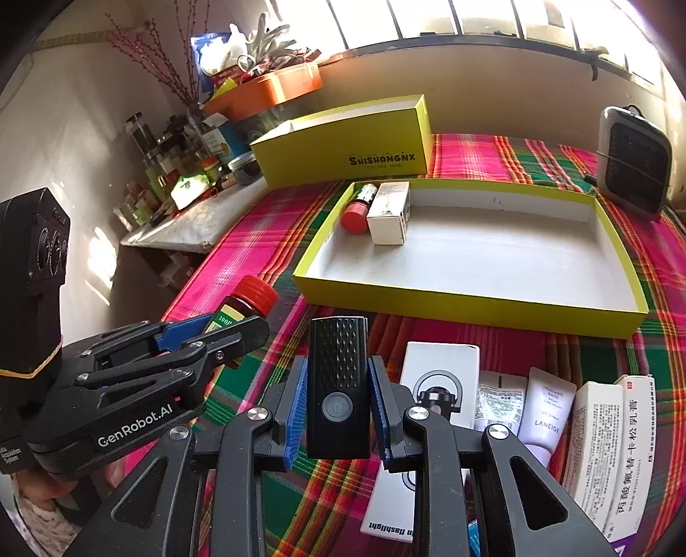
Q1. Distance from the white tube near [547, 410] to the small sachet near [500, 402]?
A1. 1.2 in

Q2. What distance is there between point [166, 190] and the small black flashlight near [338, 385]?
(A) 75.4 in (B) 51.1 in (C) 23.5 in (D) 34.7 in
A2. D

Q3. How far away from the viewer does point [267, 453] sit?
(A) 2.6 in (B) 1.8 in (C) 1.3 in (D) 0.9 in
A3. A

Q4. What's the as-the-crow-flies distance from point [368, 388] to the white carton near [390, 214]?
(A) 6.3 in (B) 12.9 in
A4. A

